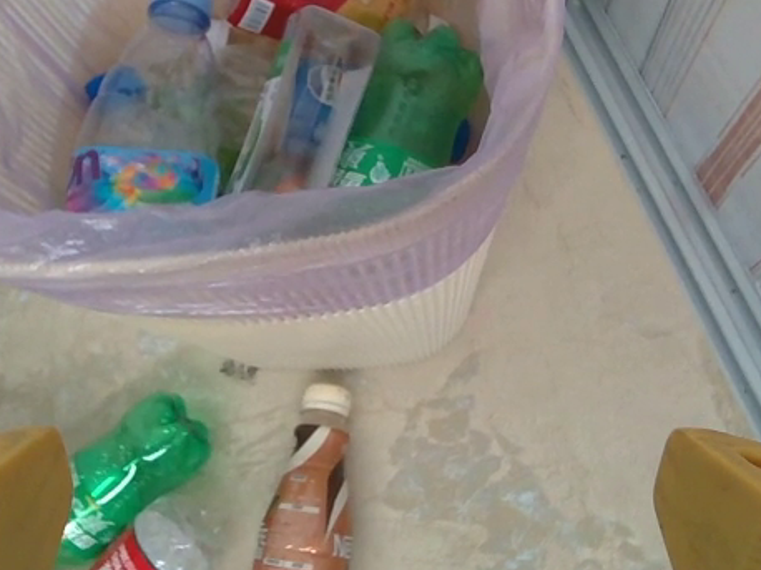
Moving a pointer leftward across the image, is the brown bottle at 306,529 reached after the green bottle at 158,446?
No.
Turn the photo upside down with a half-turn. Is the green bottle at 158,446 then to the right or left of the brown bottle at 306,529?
Right.
